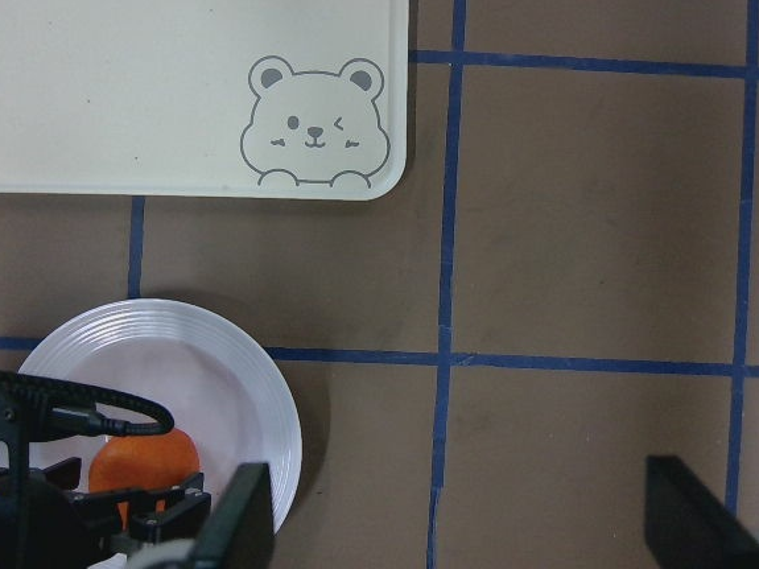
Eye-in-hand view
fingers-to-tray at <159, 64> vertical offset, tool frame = 16.8 centimeters up
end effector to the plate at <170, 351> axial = 30.0 centimeters
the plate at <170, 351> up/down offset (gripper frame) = 5.1 centimeters down
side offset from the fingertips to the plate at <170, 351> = 19.3 centimeters left
